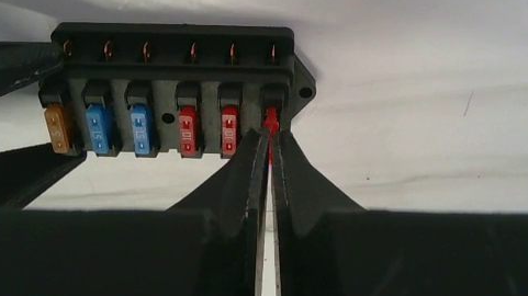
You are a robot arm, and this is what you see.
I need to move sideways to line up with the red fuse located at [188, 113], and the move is 1.1 in left.
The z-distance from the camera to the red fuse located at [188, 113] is 6.3 in.
